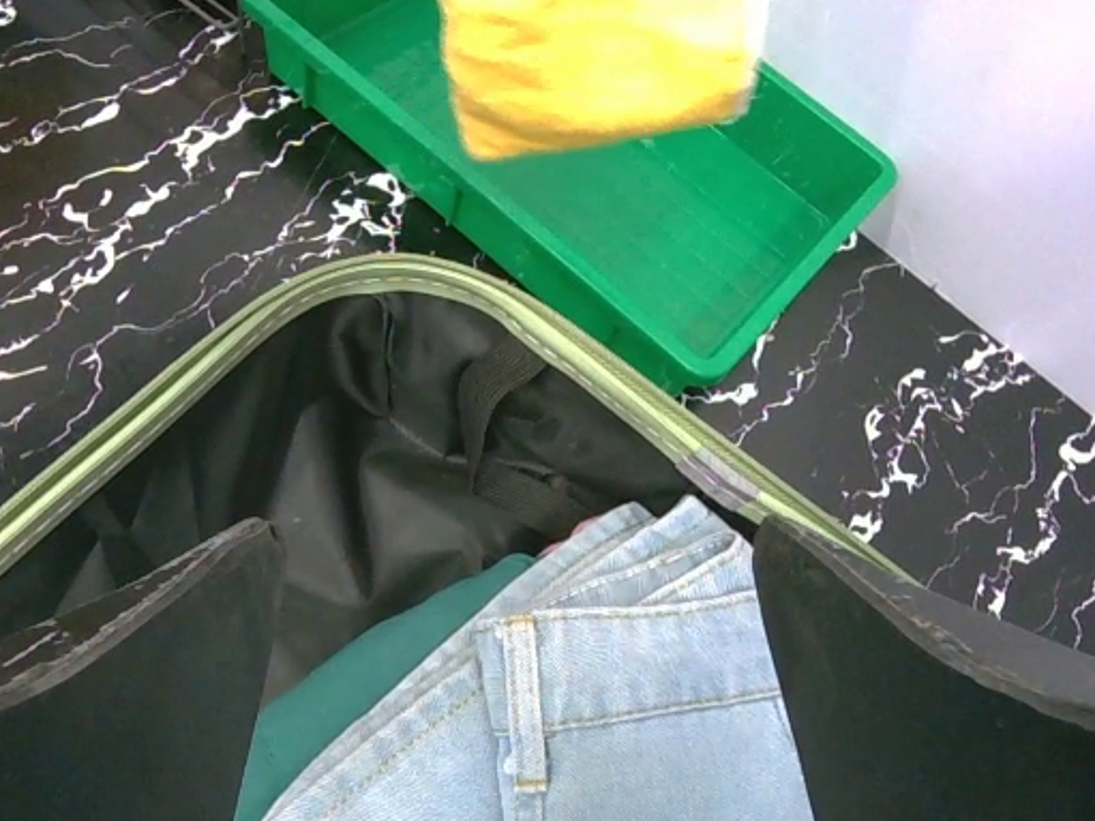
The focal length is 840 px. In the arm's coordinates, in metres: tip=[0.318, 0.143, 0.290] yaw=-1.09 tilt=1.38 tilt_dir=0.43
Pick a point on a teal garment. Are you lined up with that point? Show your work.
Teal garment: pixel (352, 680)
Spot straight below the gripper: (413, 720)
Gap right in the image ≈ -0.023 m
Gap up in the image ≈ 0.017 m
Image right, in the arm's axes = (cos(yaw), sin(yaw)) = (cos(-1.09), sin(-1.09)) = (0.462, -0.887)
Image up, in the arm's axes = (-sin(yaw), cos(yaw)) = (0.887, 0.462)
Move = gap right · image right + gap up · image up = -0.023 · (0.462, -0.887) + 0.017 · (0.887, 0.462) = (0.004, 0.028) m
Target = tip + move = (0.318, 0.143) + (0.004, 0.028) = (0.322, 0.171) m
Length of the move = √(0.004² + 0.028²) = 0.028 m
Lined up (within 0.02 m)? 0.028 ≥ 0.02, so no
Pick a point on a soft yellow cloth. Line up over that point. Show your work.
Soft yellow cloth: pixel (598, 24)
Spot straight below the gripper: (413, 720)
Gap right in the image ≈ 0.040 m
Gap up in the image ≈ 0.213 m
Image right, in the arm's axes = (cos(yaw), sin(yaw)) = (cos(-1.09), sin(-1.09)) = (0.462, -0.887)
Image up, in the arm's axes = (-sin(yaw), cos(yaw)) = (0.887, 0.462)
Move = gap right · image right + gap up · image up = 0.040 · (0.462, -0.887) + 0.213 · (0.887, 0.462) = (0.207, 0.063) m
Target = tip + move = (0.318, 0.143) + (0.207, 0.063) = (0.525, 0.206) m
Length of the move = √(0.207² + 0.063²) = 0.216 m
Lined up before the move (within 0.02 m)? 0.216 ≥ 0.02, so no
